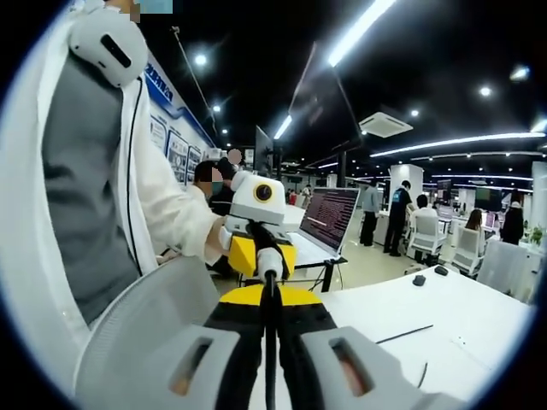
* **Euclidean distance the point at column 359, row 328 to the gland seen at column 269, row 264:** 46.8 cm
* **the gland seen at column 269, row 264 depth from viewpoint:** 12.6 cm
* **the point at column 404, row 217 / the point at column 311, row 213 distance:** 317.3 cm
* **the point at column 376, row 205 distance from the point at column 255, row 300:** 414.4 cm
* **proximity winner the point at column 404, row 217 vs the point at column 376, row 205:** the point at column 404, row 217
